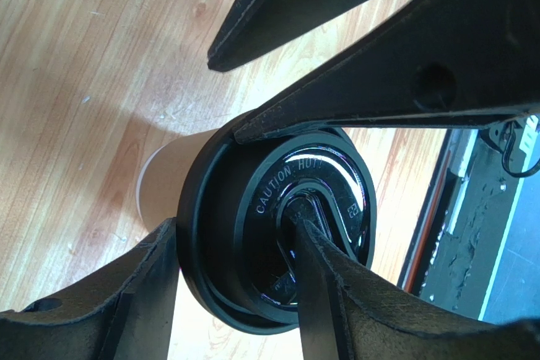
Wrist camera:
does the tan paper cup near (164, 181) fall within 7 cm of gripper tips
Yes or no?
yes

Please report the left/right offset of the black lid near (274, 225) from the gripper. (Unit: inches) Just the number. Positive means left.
-0.5

